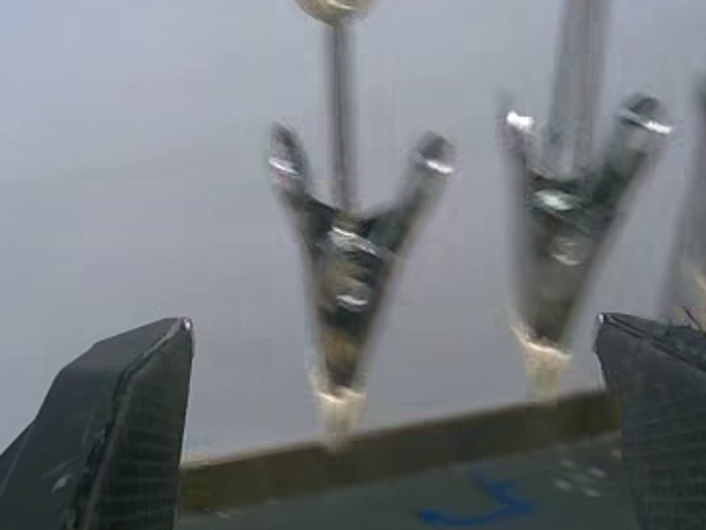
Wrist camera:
Determine whether the spot at (78,521) is positioned farther from the camera than the spot at (141,349).
A. Yes
B. No
B. No

Let me know how far beyond the spot at (82,402) the spot at (635,428) sits along the viewing direction. A rough figure will do.
2 cm.

Find the depth of the spot at (107,398).
A. 7 cm
B. 12 cm
C. 18 cm
A. 7 cm

Find the depth of the spot at (93,356).
A. 6 cm
B. 8 cm
C. 4 cm
D. 12 cm
B. 8 cm

Say the depth of the spot at (161,372).
A. 8 cm
B. 2 cm
C. 1 cm
D. 4 cm
A. 8 cm

Tell me the distance between the spot at (635,428) and the spot at (82,402).
A. 3 cm
B. 9 cm
C. 7 cm
D. 5 cm
C. 7 cm

